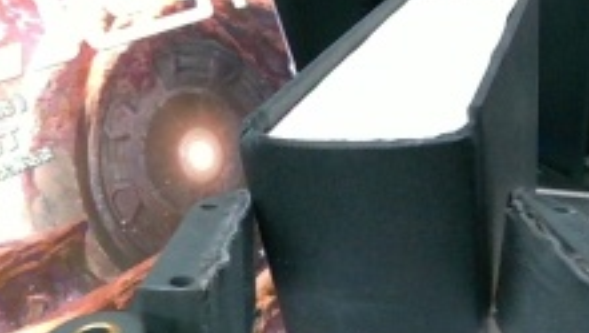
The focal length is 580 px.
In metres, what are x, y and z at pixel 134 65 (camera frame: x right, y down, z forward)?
(-0.058, -0.036, 0.218)

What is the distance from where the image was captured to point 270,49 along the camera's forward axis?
261 millimetres

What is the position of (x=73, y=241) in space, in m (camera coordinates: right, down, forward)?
(-0.074, 0.026, 0.199)

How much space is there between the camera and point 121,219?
210 millimetres

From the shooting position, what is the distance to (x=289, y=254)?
0.327 ft

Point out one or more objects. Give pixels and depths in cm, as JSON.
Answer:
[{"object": "red illustrated cover", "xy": [35, 99], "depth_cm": 19.4}]

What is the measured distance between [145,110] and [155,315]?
0.506 ft

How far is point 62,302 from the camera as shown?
7.67 inches

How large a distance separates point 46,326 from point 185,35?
118 millimetres

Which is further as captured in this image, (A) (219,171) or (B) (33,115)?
(A) (219,171)

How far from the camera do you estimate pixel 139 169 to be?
216 mm

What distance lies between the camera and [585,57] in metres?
1.404

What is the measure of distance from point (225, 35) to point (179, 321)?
187 millimetres

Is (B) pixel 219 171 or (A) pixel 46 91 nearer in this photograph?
(A) pixel 46 91

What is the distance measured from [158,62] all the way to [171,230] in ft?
0.208

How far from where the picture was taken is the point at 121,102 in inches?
8.41

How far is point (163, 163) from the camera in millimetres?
223
